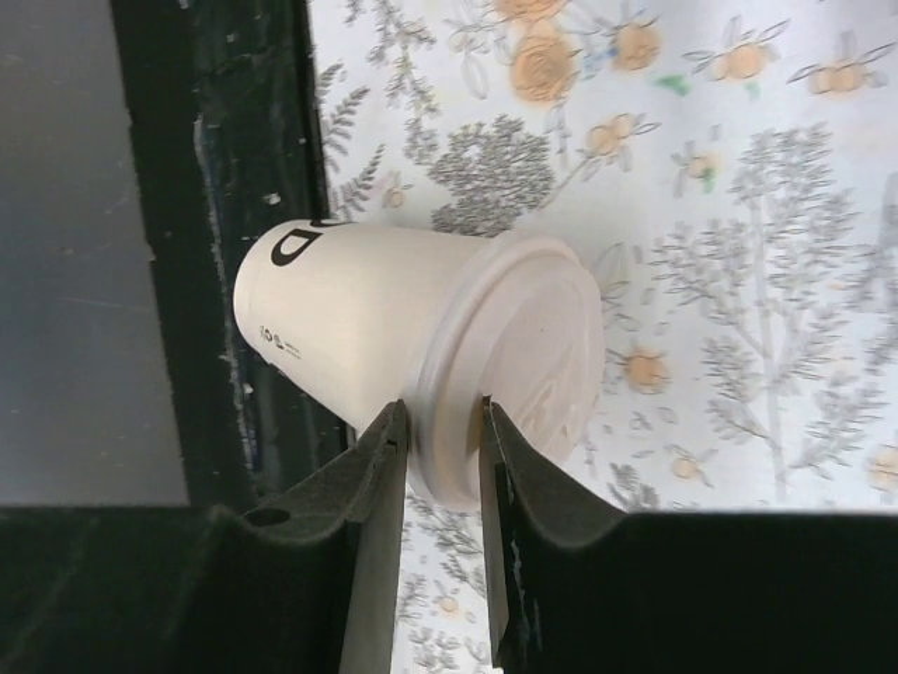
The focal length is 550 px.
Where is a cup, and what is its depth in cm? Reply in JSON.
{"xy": [372, 315], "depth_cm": 15.6}
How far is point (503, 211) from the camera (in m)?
0.26
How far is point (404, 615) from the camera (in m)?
0.32
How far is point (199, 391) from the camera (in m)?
0.34
